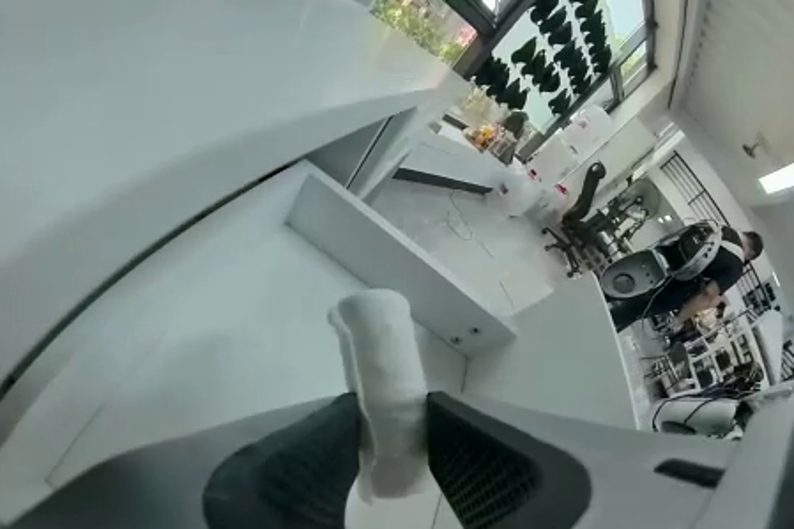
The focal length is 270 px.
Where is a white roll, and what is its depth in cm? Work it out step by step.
Location: (382, 390)
Edges: (357, 398), (427, 385)
Apparent size = √((427 - 357)² + (398 - 385)²) = 71 px
Real size ≈ 2.9 cm
Depth = focal length × real size / apparent size = 270 × 2.9 / 71 = 11.0 cm
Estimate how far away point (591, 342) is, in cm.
19.5
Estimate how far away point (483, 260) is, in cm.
183.2
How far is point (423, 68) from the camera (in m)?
0.257
